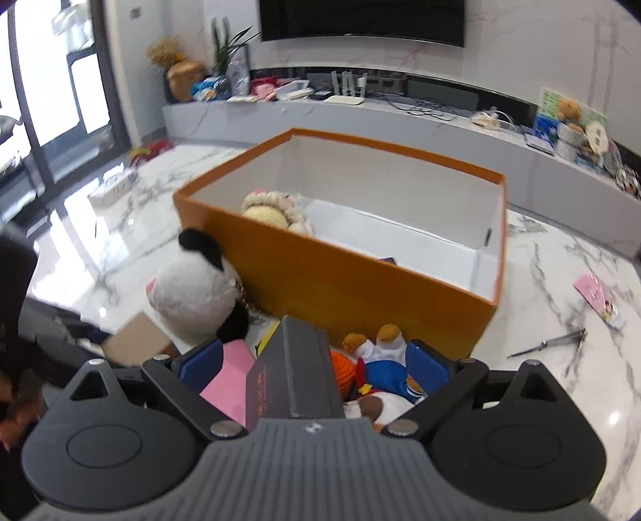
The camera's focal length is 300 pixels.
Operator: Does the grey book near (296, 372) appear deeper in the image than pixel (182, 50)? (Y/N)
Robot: N.
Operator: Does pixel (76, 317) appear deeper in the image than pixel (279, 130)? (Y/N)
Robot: N.
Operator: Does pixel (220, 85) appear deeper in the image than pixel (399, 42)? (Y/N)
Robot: Y.
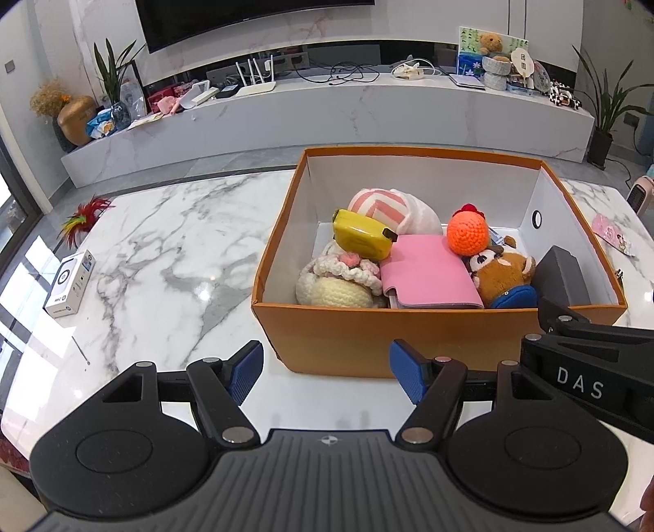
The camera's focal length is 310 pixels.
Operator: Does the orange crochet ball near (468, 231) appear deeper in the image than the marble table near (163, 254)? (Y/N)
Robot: N.
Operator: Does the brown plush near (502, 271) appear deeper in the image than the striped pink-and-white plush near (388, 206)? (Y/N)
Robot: N.
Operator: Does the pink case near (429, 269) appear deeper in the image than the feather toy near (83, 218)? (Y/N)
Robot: N.
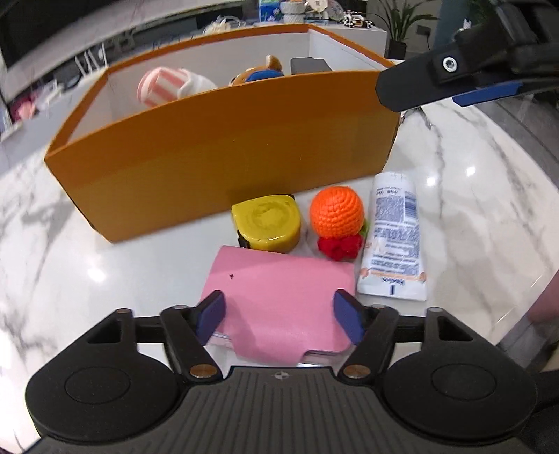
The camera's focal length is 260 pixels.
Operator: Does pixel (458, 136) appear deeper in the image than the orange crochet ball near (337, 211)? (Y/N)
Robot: Y.
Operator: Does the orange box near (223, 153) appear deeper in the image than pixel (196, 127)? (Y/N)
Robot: Y.
